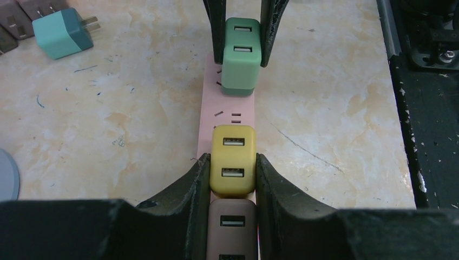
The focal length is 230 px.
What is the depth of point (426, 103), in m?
0.235
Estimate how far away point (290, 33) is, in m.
0.275
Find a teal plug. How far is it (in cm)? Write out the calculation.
Location: (63, 36)
Edges: (36, 42), (93, 23)
Size in pixels = √((93 − 36)² + (42 − 23)²) = 60 px
Actual size ≈ 6.3 cm
Distance from the camera = focal length × actual size / size in pixels = 230 × 6.3 / 60 = 24.1 cm
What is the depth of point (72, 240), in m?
0.031
